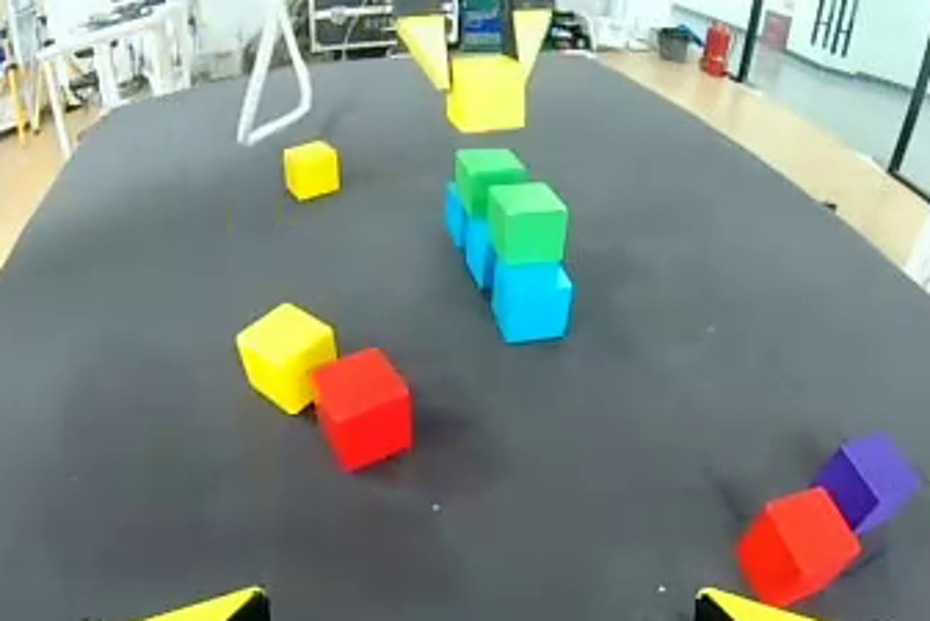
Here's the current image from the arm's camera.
If I'm looking through this camera, how far away is the yellow cube at column 285, row 343?
1: 35.2 cm 2: 22.2 cm
2: 22.2 cm
Any idea how wide the red cube at column 360, row 393 is?
1: 3.4 cm 2: 2.2 cm 3: 5.2 cm 4: 1.4 cm
1: 3.4 cm
Identify whichever of the green cube at column 531, row 219 and the purple cube at column 867, row 476 lies farther from the camera.
1: the green cube 2: the purple cube
1: the green cube
